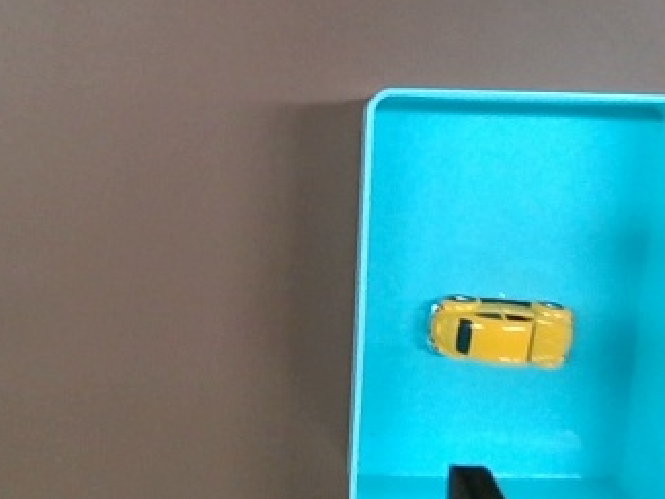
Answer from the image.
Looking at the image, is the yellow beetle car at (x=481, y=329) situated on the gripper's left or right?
right

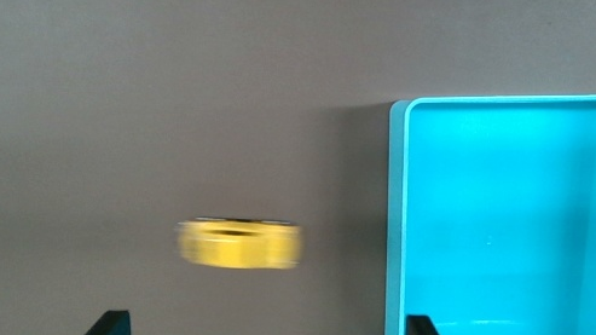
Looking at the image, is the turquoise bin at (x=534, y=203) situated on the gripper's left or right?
right

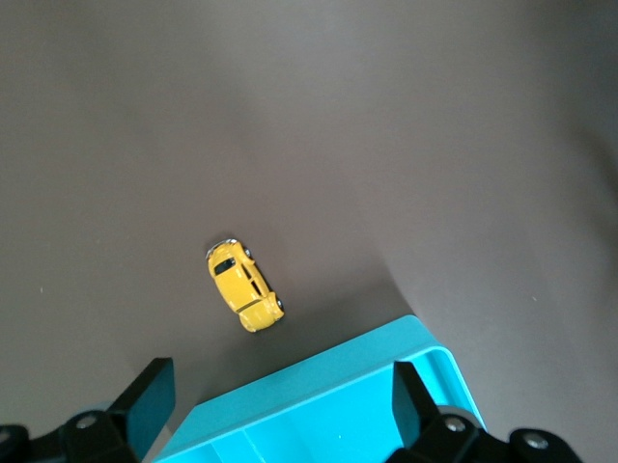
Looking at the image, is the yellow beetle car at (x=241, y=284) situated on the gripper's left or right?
left

